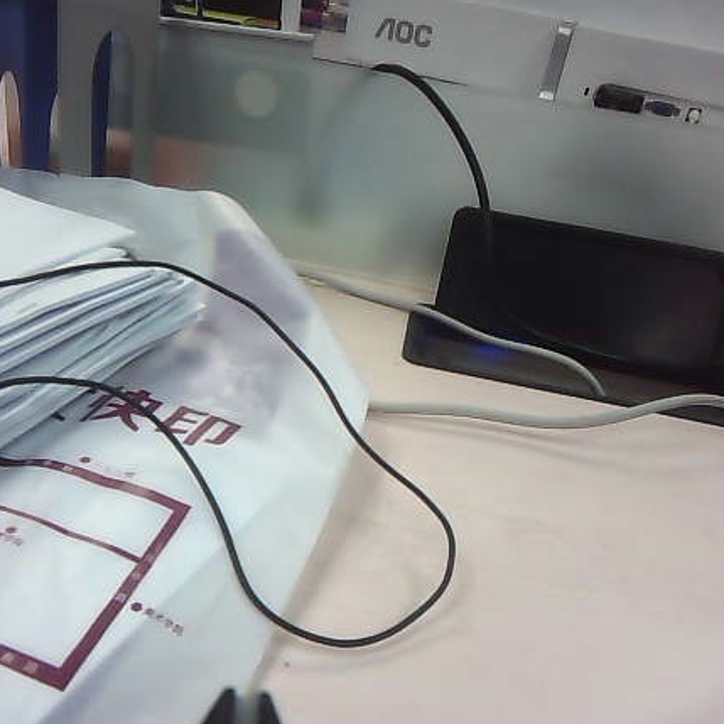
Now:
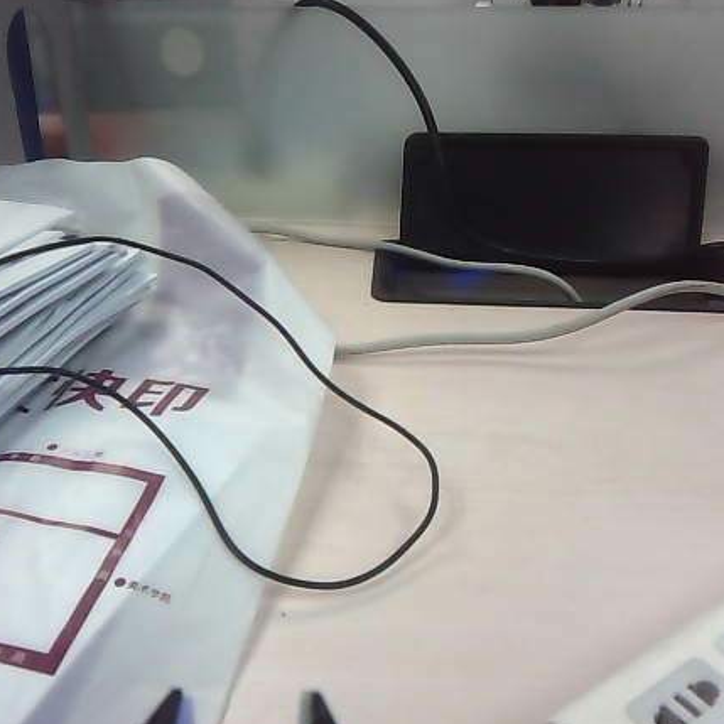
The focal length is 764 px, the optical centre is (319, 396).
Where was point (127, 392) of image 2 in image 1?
[163, 416]
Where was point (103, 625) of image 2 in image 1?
[116, 648]
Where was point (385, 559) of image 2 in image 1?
[394, 624]
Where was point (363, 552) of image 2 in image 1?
[371, 614]
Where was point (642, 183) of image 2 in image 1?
[677, 291]
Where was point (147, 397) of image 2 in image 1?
[182, 424]
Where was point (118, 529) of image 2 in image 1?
[141, 552]
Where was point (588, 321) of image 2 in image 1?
[612, 418]
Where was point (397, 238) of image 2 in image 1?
[432, 304]
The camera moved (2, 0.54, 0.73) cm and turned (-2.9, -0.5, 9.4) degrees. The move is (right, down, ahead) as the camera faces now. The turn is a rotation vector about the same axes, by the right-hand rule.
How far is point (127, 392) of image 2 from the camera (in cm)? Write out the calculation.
Match in image 1: (163, 416)
Lens distortion: small
Corrected for the turn = (163, 416) rotated by (2.9, 0.5, -9.4) degrees = (172, 402)
Parallax in x = 172 - 127 = 45 px
Pixels from centre = 172 - 319 = -147 px
Depth = (focal length * move right - pixels from centre * move ahead) / parallax = (764 * 2 - (-147) * 0.73) / 45 = (1528 - (-107.31)) / 45 = 1635.31 / 45 = 36.3 cm
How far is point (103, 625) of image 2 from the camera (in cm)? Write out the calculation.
Match in image 1: (116, 648)
Lens distortion: small
Corrected for the turn = (116, 648) rotated by (2.9, 0.5, -9.4) degrees = (166, 634)
Parallax in x = 166 - 103 = 63 px
Pixels from centre = 166 - 319 = -153 px
Depth = (focal length * move right - pixels from centre * move ahead) / parallax = (764 * 2 - (-153) * 0.73) / 63 = (1528 - (-111.69)) / 63 = 1639.69 / 63 = 26.0 cm
